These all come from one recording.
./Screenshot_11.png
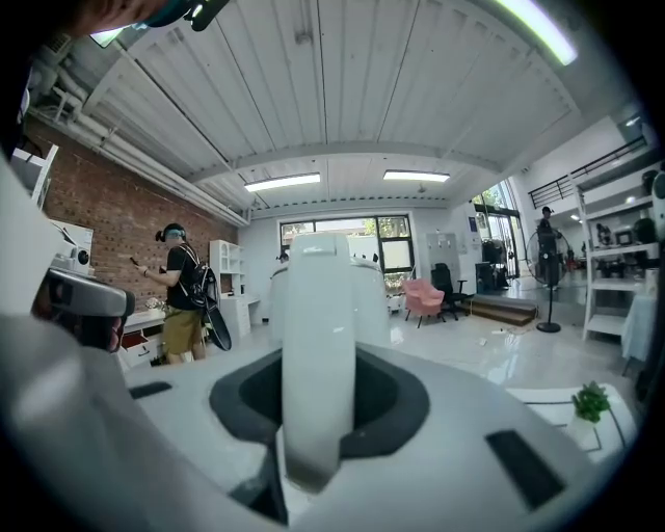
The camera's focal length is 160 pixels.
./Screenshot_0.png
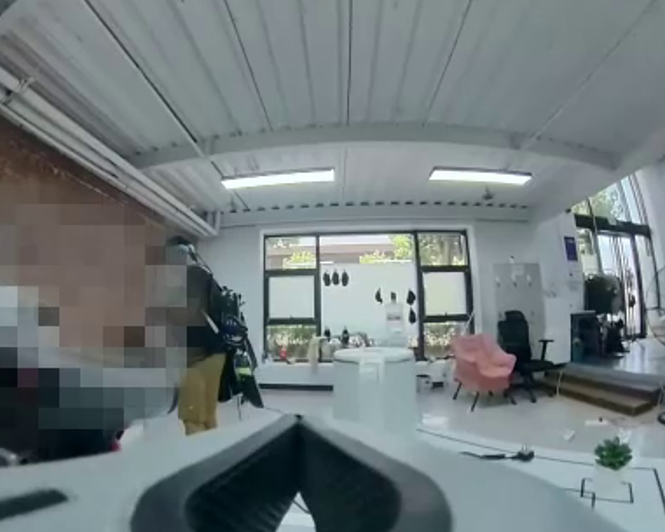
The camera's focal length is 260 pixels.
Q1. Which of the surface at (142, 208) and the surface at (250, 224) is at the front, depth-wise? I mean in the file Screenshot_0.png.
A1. surface at (142, 208)

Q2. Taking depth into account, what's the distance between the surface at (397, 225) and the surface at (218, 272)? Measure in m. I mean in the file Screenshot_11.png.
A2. 4.42

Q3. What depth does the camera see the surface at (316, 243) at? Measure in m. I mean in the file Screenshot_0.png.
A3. 4.52

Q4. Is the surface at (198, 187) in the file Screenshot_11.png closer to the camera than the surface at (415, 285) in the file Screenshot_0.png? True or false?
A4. true

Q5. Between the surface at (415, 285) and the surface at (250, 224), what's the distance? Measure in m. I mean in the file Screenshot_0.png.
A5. 2.95

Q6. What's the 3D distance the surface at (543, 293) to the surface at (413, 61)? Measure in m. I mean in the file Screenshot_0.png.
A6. 3.70

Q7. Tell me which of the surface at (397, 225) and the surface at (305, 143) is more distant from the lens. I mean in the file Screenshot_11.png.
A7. surface at (397, 225)

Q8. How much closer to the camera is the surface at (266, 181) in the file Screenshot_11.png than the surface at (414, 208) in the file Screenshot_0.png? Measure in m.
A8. 2.12

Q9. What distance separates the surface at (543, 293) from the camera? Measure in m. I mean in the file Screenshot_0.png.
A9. 3.52

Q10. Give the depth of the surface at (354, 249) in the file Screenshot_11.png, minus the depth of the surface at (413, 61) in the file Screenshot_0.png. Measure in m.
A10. 2.35

